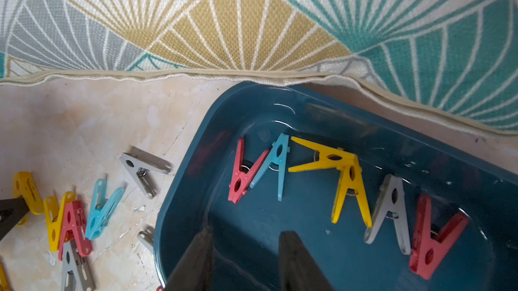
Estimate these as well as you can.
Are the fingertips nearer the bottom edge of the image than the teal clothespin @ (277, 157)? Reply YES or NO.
YES.
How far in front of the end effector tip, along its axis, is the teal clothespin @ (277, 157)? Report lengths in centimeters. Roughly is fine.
Around 11 cm.
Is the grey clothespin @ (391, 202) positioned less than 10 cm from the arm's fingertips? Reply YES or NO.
NO.
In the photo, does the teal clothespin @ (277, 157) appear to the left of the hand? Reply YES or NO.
NO.
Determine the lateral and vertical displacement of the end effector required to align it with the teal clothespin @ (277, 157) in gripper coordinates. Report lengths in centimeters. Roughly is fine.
3 cm to the right and 3 cm down.
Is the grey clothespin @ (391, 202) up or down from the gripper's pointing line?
Down.
